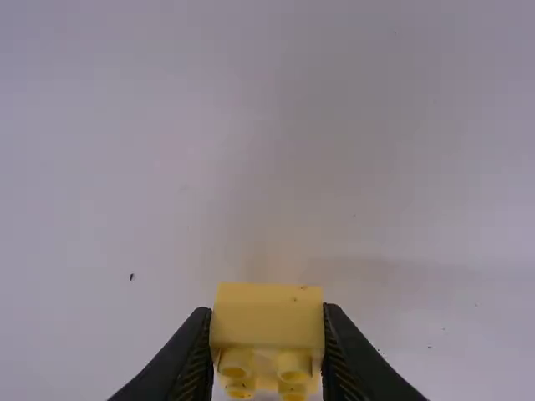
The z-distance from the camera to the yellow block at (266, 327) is 3 in.
